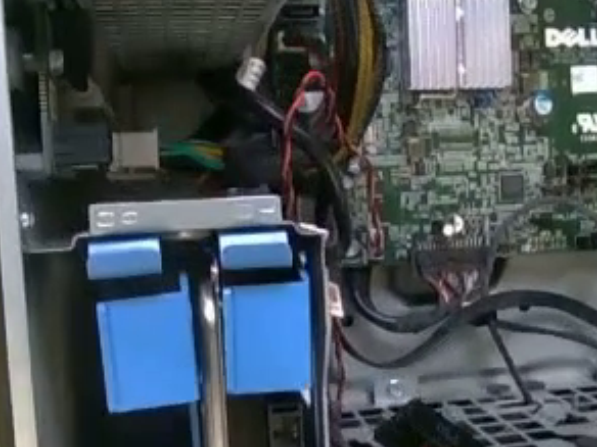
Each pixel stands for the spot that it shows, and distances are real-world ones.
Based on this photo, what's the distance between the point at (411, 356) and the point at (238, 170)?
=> Just about 13.0 centimetres.
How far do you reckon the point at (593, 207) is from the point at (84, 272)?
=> Best guess: 24.2 centimetres.
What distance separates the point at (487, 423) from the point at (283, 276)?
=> Estimated: 15.6 centimetres.
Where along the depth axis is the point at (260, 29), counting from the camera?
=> I'd say 25.4 centimetres.
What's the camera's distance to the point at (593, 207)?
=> About 35.4 centimetres from the camera.
